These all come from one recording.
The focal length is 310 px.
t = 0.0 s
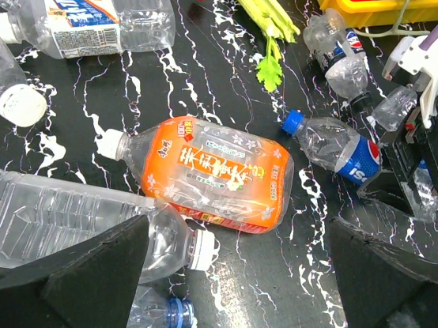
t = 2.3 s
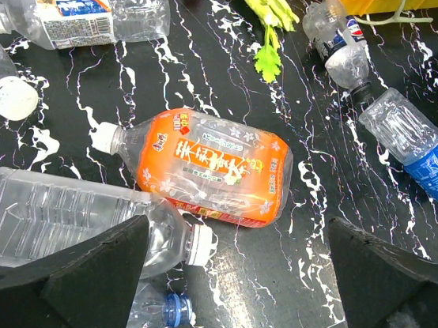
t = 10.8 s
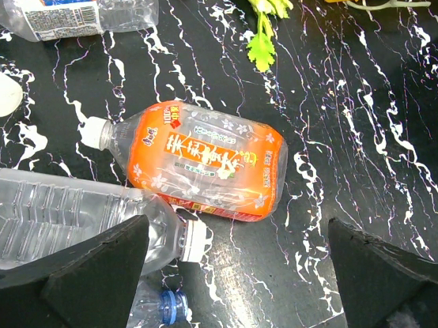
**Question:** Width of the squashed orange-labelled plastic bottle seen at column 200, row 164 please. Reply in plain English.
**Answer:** The squashed orange-labelled plastic bottle seen at column 200, row 164: about 10.0 centimetres.

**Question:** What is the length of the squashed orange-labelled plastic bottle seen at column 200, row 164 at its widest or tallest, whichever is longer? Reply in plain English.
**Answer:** Roughly 19.0 centimetres at its longest.

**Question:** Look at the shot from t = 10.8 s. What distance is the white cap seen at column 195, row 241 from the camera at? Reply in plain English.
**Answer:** 28.6 centimetres or so.

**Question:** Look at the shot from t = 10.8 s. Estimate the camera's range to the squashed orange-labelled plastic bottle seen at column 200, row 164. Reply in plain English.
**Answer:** 28.9 centimetres or so.

